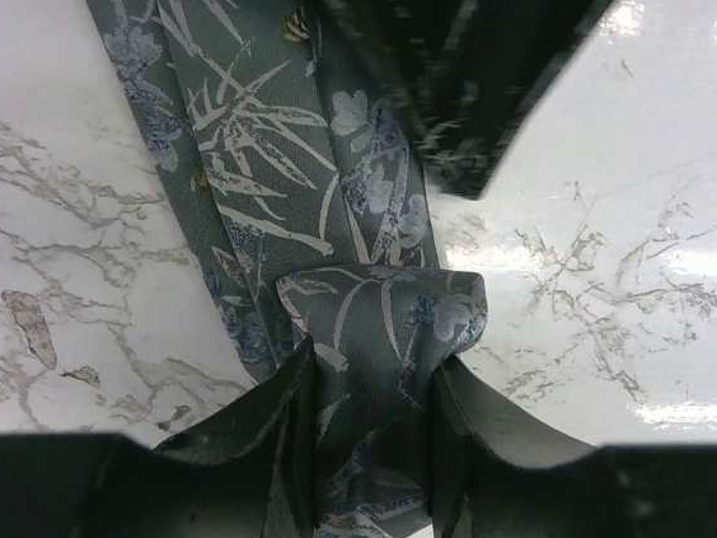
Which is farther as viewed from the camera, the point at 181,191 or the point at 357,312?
the point at 181,191

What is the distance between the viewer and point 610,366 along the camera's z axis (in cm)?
17.5

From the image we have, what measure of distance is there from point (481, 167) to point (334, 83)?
0.05 m

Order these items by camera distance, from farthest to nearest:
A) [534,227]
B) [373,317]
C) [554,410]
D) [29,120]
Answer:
[554,410], [534,227], [29,120], [373,317]

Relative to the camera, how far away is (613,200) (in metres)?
0.16

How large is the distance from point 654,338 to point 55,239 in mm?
199

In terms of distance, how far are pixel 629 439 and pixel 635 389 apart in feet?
0.07

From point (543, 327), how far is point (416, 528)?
8.4 centimetres

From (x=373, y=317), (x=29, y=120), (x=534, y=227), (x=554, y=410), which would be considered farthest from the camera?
(x=554, y=410)

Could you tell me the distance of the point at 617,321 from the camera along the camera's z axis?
6.70 inches

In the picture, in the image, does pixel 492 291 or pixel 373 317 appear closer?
pixel 373 317

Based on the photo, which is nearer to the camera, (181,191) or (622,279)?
(181,191)

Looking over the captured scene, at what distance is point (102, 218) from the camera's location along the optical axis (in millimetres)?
146

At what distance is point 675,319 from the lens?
0.564 ft

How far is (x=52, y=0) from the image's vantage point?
130 millimetres

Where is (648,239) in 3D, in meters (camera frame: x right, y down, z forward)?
(0.097, -0.010, 0.162)

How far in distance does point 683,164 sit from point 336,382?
0.13m

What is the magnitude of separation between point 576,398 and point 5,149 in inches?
7.75

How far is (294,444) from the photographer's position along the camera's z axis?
0.236 ft

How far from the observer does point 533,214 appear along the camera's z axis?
0.513 feet

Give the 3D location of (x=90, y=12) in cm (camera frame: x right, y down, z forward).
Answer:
(-6.8, -6.5, 13.1)

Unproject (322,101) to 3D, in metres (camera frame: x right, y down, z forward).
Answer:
(-0.010, -0.046, 0.138)

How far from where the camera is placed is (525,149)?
0.15 meters
